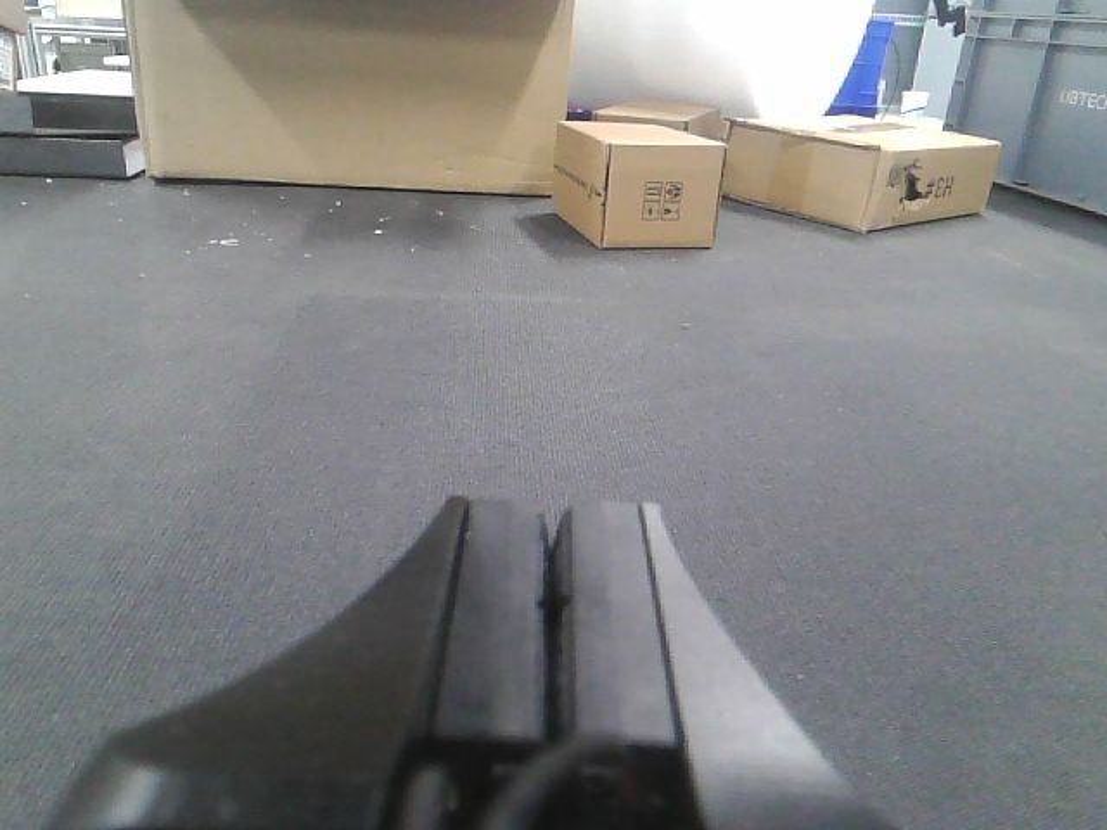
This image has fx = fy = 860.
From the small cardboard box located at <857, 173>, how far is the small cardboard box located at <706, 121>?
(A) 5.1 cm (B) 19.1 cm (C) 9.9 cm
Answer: (B) 19.1 cm
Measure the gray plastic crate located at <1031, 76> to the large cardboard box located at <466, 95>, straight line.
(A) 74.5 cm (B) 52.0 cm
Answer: (A) 74.5 cm
